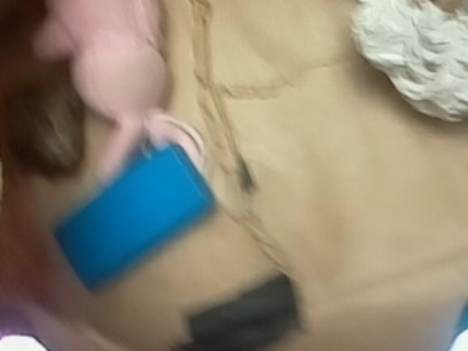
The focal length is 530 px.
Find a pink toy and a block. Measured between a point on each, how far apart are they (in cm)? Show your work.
Pink toy: at (108, 36), depth ≈ 18.9 cm
Block: at (135, 213), depth ≈ 19.7 cm
Difference across the image ≈ 6.5 cm
Depth difference = 19.7 - 18.9 = 0.8 cm
Straight-line distance = √(difference across the image² + depth difference²) = √(6.5² + 0.8²) = 6.5 cm
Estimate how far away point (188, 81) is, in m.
0.21
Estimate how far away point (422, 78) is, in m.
0.18
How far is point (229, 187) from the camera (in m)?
0.21
